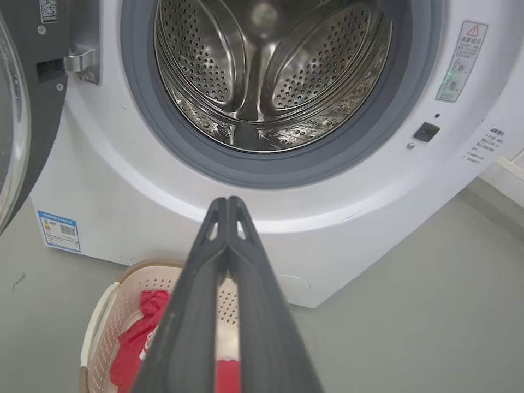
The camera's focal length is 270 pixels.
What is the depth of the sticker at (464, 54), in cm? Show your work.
Real span ≈ 8.0 cm
Endpoints: (448, 101), (476, 23)
Span in pixels = √((476 - 448)² + (101 - 23)²) = 83 px
Depth = focal length × real span / span in pixels = 270 × 8.0 / 83 = 26.0 cm
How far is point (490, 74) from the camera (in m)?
0.273
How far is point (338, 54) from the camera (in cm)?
64.7
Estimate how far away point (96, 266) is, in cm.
56.5
